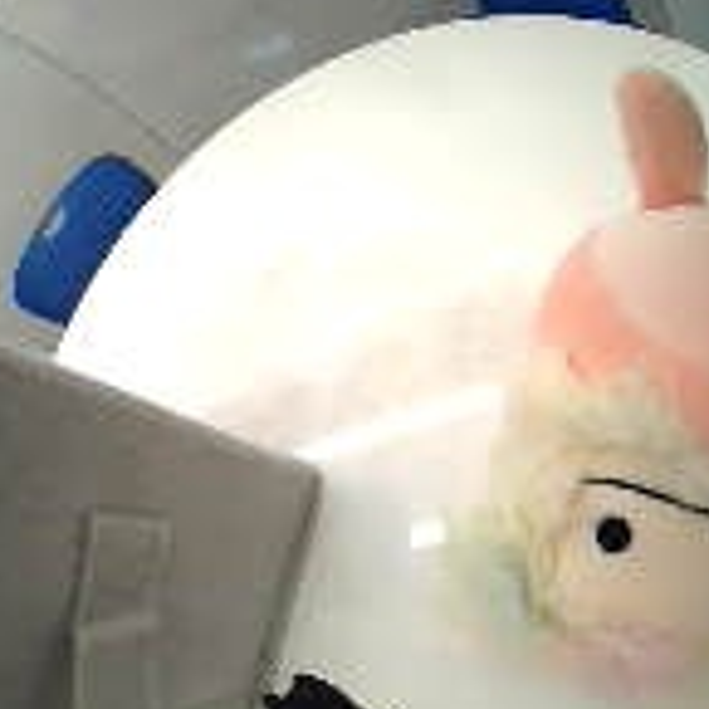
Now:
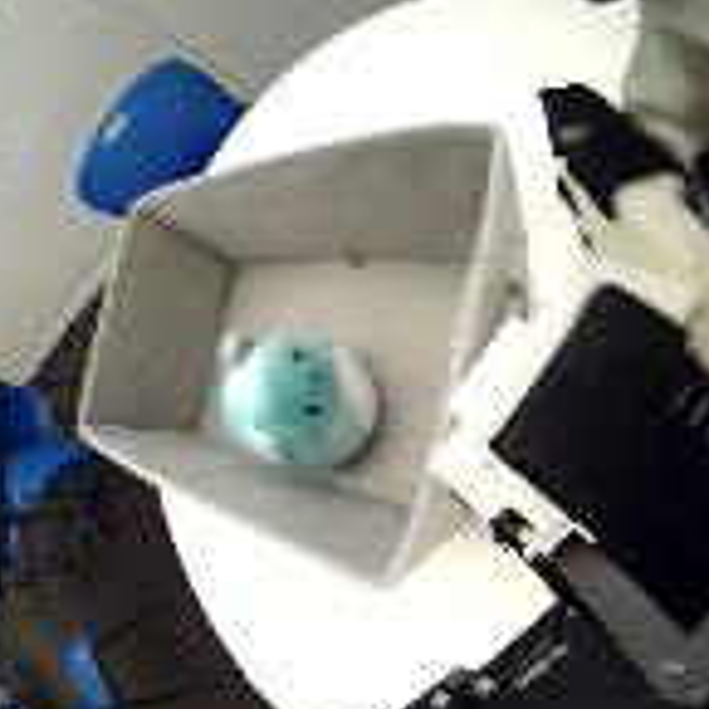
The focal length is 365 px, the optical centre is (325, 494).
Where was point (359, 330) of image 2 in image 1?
hidden
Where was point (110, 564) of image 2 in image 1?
hidden
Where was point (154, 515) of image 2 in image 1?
hidden
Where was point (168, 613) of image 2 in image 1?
out of view
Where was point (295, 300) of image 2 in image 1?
hidden
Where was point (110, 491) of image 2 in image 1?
hidden
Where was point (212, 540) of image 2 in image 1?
out of view
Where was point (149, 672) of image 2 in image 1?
out of view
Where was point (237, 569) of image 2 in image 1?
out of view
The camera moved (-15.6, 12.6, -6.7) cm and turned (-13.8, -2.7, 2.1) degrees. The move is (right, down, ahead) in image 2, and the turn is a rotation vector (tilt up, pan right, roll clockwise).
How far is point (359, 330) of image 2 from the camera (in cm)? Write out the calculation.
Same point in image 1: hidden, so can't triangulate
Depth by eye ≈ 31.2 cm
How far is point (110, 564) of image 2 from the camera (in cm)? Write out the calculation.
Same point in image 1: hidden, so can't triangulate
Depth by eye ≈ 217.1 cm
